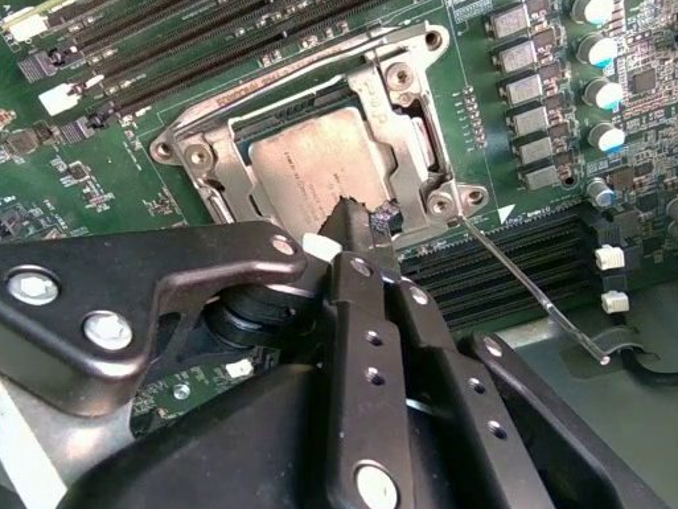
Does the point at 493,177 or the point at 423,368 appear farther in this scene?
the point at 493,177

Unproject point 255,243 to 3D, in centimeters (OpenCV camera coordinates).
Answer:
(-1.7, -0.2, 10.6)

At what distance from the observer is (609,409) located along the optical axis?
0.589 feet

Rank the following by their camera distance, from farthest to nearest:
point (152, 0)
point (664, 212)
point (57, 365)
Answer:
point (664, 212), point (152, 0), point (57, 365)

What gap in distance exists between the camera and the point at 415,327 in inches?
4.24

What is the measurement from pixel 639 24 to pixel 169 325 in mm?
158

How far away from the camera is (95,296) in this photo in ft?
0.244

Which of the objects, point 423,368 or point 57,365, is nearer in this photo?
point 57,365

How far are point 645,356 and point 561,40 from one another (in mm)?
113

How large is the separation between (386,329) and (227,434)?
0.039 meters

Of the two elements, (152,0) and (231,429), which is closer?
(231,429)

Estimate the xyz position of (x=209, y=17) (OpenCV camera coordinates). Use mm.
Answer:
(-38, -69, 152)

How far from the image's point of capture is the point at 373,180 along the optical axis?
173mm

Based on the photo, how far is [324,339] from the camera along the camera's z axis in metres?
0.096

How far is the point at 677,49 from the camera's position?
16.3cm

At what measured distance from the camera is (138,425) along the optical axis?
0.785 feet

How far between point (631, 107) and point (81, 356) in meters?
0.176

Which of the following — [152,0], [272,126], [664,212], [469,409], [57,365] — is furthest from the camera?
[664,212]

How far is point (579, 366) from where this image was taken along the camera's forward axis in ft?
0.647

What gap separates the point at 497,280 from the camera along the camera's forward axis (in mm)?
204

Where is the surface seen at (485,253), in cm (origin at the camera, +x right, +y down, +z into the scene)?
(5.4, 0.0, 19.6)

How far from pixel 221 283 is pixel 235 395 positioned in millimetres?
25

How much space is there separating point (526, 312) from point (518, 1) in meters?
0.115
